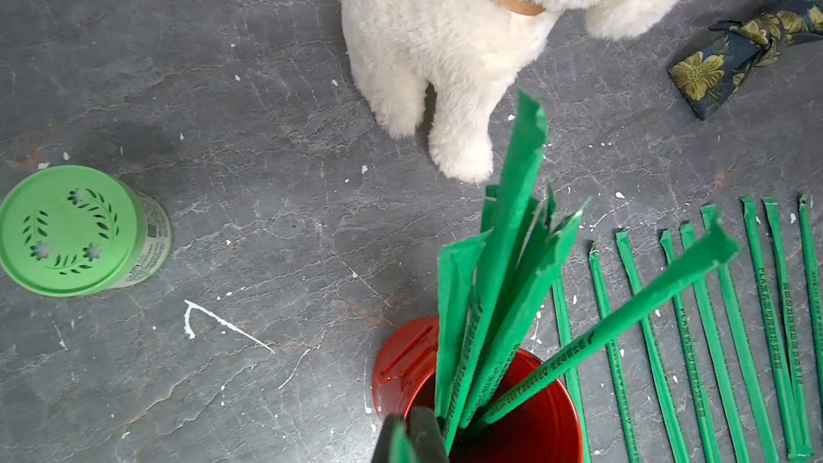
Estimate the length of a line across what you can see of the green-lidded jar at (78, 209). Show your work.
Physical span ≈ 6.8 cm
Endpoints: (72, 164), (91, 294)
Span in pixels = √((91 - 72)² + (294 - 164)²) = 131 px
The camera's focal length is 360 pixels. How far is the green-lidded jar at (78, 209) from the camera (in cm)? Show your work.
Distance = focal length · physical span / span in pixels = 360 · 6.8 / 131 = 18.7 cm
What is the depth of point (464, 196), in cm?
29.8
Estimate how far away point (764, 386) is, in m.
0.342
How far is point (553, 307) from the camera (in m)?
0.304
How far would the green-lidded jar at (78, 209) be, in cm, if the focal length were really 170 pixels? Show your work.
Distance = focal length · physical span / span in pixels = 170 · 6.8 / 131 = 8.8 cm
